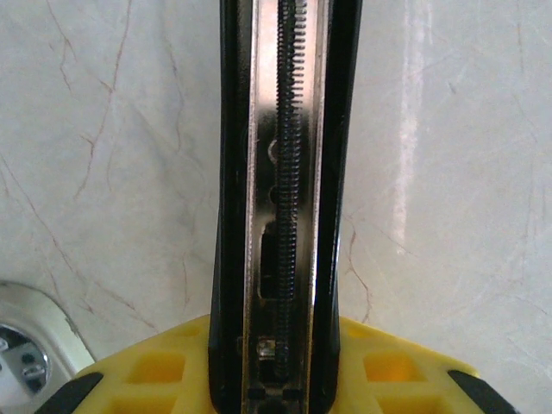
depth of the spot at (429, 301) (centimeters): 10.8
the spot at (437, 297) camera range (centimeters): 10.8
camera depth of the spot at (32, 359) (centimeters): 9.3
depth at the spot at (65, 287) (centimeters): 9.8
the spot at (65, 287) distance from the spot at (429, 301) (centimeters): 11.2
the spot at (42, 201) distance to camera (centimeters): 9.0
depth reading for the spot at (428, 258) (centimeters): 10.4
